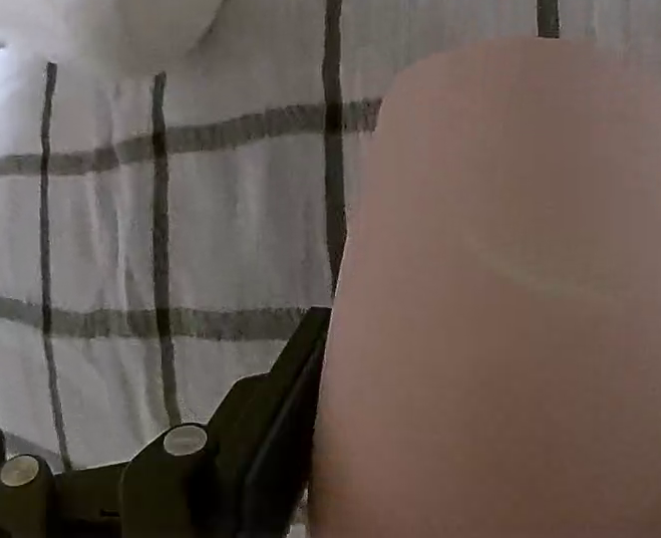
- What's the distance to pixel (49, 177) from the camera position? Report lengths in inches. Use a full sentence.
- The estimated depth of pixel (49, 177) from the camera is 8.3 inches.
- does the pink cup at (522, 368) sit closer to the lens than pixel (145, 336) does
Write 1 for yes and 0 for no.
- 1
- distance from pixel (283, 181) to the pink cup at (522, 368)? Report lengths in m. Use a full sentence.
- Pixel (283, 181) and the pink cup at (522, 368) are 0.106 meters apart.
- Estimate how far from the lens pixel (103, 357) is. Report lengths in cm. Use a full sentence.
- The depth of pixel (103, 357) is 19.6 centimeters.
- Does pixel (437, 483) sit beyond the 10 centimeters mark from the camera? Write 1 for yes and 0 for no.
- 0
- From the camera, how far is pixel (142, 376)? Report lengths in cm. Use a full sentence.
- In this image, the depth of pixel (142, 376) is roughly 18.8 centimeters.
